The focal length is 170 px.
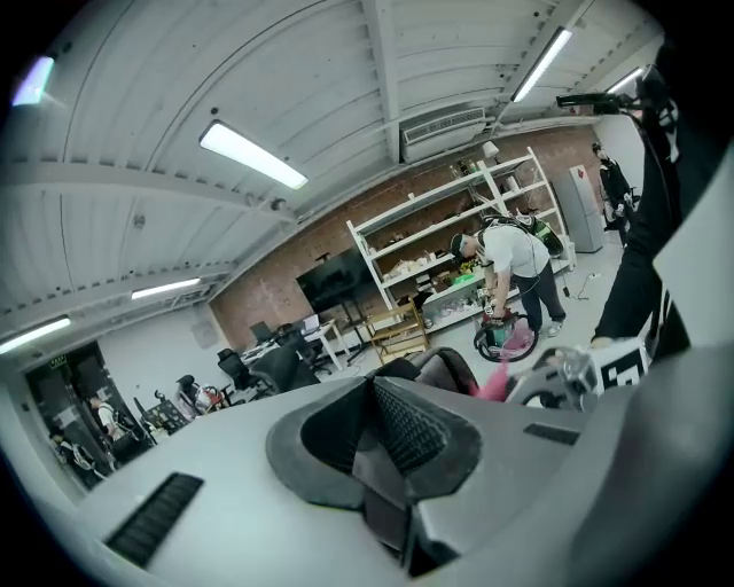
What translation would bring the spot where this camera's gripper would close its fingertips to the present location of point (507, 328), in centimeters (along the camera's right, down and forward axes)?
(135.8, 30.2, 132.2)

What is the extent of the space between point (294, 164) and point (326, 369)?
3194mm

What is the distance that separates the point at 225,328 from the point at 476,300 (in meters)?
5.855

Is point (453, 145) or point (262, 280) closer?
point (453, 145)

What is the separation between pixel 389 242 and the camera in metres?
2.630

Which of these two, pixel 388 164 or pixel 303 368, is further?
pixel 388 164

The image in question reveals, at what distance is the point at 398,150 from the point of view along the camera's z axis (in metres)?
2.115

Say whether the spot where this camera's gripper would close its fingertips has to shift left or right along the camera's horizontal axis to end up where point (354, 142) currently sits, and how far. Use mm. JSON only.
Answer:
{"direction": "left", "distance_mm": 196}

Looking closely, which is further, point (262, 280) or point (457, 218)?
point (262, 280)

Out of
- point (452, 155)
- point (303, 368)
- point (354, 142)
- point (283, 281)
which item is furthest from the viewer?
point (283, 281)

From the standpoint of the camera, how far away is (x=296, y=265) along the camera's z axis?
324.4cm

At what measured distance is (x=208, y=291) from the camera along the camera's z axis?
12.141 ft

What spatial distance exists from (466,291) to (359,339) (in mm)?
2100

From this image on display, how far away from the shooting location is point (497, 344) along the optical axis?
1.520 metres

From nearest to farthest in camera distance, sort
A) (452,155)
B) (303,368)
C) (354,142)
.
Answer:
1. (303,368)
2. (354,142)
3. (452,155)

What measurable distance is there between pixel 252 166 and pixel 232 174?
2.191ft

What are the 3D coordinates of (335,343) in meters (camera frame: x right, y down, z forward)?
(-0.677, 1.025, 3.381)

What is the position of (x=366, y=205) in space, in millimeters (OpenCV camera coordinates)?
(-46, -1505, 2816)

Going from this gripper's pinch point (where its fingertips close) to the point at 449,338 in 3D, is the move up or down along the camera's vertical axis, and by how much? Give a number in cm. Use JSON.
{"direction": "down", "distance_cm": 58.8}

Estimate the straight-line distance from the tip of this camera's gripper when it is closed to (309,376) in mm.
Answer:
953

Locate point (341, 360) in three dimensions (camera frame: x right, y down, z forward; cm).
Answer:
(-52.3, 127.8, 310.6)

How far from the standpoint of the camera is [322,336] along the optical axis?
2.702 metres

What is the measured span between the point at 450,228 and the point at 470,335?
1.727 m

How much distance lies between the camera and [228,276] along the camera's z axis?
11.560 ft

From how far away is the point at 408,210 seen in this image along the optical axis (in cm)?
247.0

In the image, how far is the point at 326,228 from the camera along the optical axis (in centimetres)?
301.2

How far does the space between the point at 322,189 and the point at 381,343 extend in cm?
279.4
